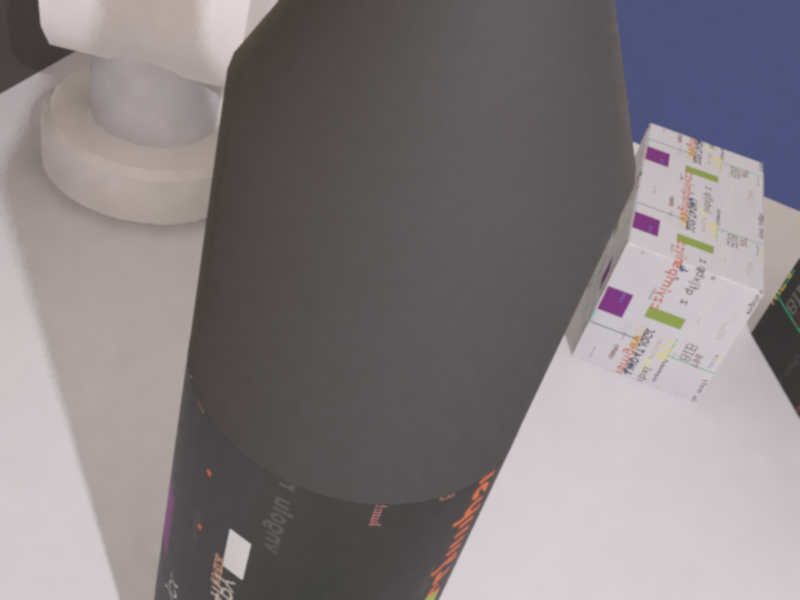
Measured point to point, the spot at x=202, y=40 and the box seen at x=677, y=266 are 0.247m apart.
The vector from the spot at x=145, y=163 to the spot at x=319, y=241 has a length of 0.344m.
From the viewpoint of this photo, the spot at x=319, y=241 is 0.184m away.
The camera sees the spot at x=28, y=18 at a depth of 0.573m.
From the viewpoint of this photo, the box seen at x=677, y=266 is 0.475m away.
Going straight from the spot at x=195, y=459 to the spot at x=541, y=230 covers 0.114m.
